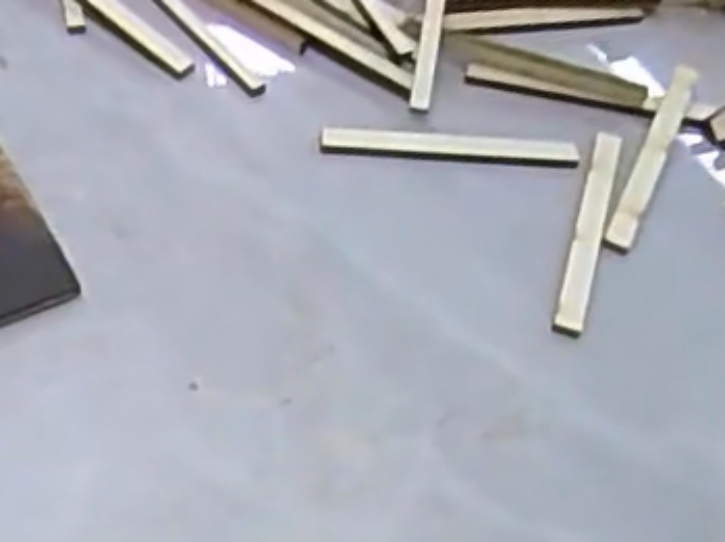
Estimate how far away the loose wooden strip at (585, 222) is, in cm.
35.7
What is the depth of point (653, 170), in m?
0.371
